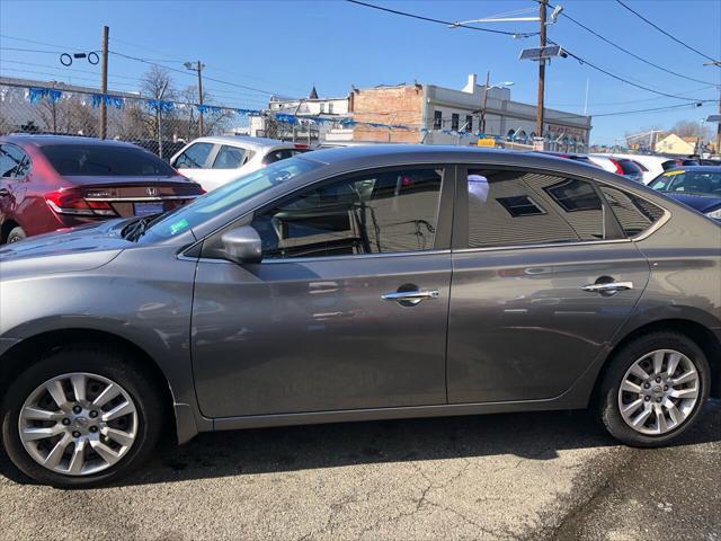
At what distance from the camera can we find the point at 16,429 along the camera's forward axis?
2.79 metres

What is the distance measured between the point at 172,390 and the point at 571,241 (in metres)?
2.28

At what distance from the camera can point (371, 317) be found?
298 cm

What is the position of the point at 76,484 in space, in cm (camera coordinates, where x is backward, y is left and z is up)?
(-289, 139, -104)

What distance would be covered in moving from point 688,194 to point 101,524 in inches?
369

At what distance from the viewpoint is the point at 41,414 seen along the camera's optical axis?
9.18 feet

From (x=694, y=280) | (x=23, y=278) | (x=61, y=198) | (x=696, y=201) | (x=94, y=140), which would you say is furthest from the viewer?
(x=696, y=201)

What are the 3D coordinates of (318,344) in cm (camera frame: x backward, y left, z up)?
(-294, 21, -37)

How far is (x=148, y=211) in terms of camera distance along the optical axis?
561cm

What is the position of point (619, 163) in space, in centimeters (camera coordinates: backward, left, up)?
(-1609, -705, 290)

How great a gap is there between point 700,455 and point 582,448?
683 millimetres

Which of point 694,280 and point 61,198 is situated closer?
point 694,280

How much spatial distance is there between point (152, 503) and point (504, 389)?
1902 mm

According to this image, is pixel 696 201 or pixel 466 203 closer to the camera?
pixel 466 203

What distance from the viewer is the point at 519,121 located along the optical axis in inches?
2335

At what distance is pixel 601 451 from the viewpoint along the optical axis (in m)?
3.53

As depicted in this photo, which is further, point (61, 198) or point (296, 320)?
point (61, 198)

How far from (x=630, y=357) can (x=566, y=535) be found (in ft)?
3.77

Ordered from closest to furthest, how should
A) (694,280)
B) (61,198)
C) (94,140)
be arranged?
1. (694,280)
2. (61,198)
3. (94,140)

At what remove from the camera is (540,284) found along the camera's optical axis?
126 inches

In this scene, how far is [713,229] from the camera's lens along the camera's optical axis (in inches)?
140

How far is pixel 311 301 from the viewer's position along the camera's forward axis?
293 cm

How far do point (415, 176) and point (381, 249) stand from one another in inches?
18.3
